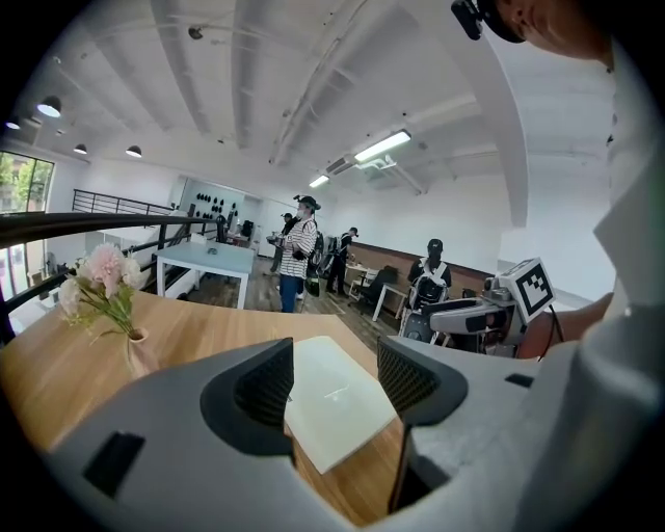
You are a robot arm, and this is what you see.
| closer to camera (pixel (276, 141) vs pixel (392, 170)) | pixel (392, 170) |
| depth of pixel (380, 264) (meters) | 3.84 |
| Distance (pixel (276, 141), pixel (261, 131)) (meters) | 0.54 |
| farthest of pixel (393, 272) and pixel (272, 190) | pixel (272, 190) |
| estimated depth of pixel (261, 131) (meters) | 3.22 |
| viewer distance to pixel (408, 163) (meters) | 2.76 |
